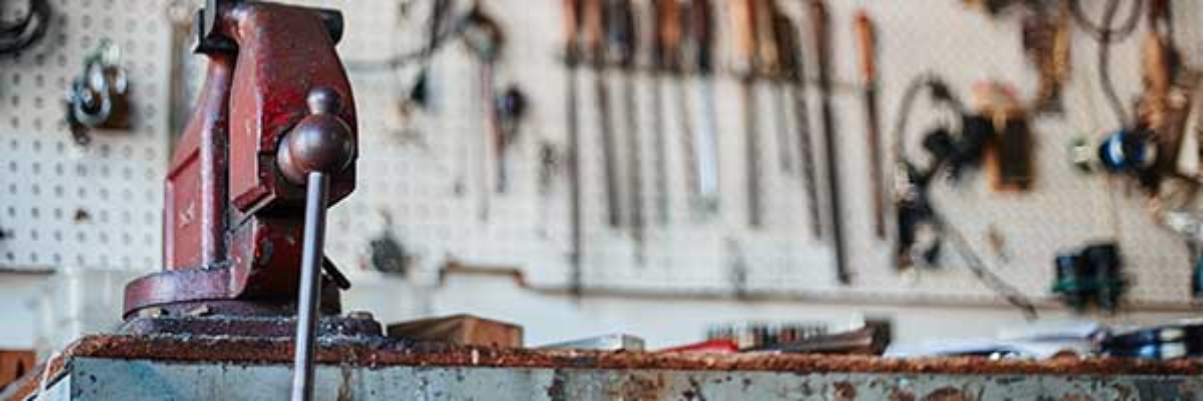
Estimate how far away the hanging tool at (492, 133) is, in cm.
259.4
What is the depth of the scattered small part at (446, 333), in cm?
163.1
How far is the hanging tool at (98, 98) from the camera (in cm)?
230.5
